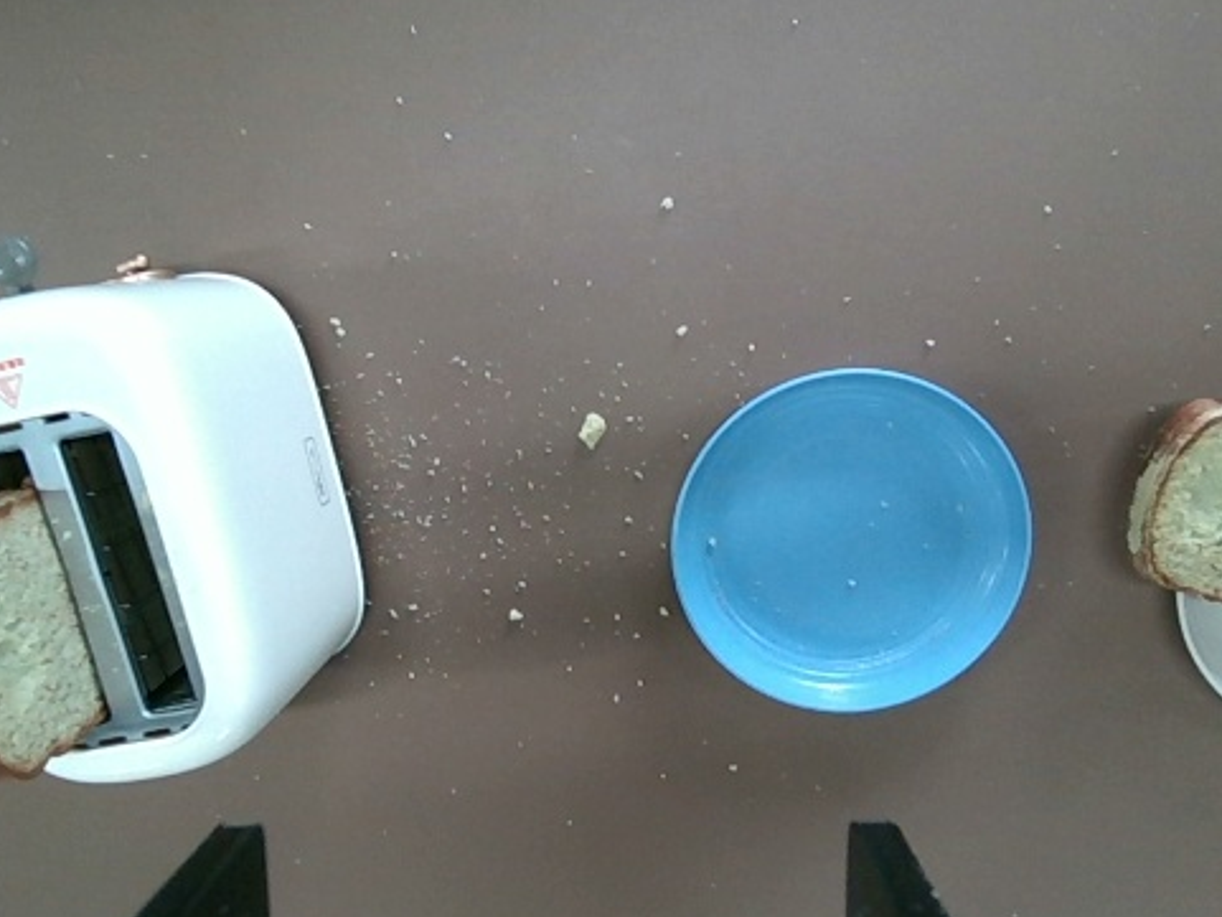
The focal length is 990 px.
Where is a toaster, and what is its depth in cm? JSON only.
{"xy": [153, 402], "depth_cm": 40.9}
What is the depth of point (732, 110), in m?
0.519
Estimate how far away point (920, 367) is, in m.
0.542
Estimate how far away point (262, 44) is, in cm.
52.5
